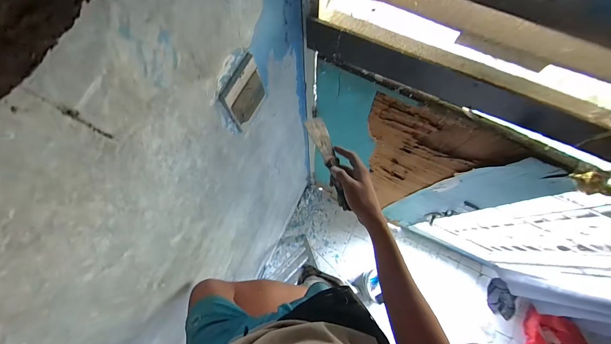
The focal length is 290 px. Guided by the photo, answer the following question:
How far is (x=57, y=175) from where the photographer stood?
14.14 inches

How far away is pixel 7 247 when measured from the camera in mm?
337

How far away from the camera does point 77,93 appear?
33.2 centimetres

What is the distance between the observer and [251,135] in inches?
36.13

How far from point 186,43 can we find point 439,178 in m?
1.197

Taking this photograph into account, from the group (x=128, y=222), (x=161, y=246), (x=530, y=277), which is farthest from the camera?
(x=530, y=277)

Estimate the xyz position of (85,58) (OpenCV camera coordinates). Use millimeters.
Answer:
(-247, -128, 324)

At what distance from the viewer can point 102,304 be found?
560mm

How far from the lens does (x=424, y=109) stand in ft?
2.968

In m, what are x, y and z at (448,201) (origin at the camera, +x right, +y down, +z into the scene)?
(0.770, 0.157, 1.552)

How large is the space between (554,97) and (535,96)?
4.3 centimetres

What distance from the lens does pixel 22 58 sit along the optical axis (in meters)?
0.158

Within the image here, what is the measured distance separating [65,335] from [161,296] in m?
0.319

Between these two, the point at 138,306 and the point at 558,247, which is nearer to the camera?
the point at 138,306

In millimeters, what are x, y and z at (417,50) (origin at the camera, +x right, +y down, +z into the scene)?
(292, -318, 752)

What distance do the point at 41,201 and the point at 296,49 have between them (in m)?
0.782

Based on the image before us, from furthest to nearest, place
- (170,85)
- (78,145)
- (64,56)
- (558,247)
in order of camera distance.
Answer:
(558,247), (170,85), (78,145), (64,56)

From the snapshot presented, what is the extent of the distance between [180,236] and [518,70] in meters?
1.053

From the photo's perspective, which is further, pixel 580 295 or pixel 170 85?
pixel 580 295

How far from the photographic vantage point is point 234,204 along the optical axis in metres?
1.058

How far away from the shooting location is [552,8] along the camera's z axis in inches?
22.45

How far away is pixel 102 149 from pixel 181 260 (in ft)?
1.666

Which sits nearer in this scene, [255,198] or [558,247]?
[255,198]
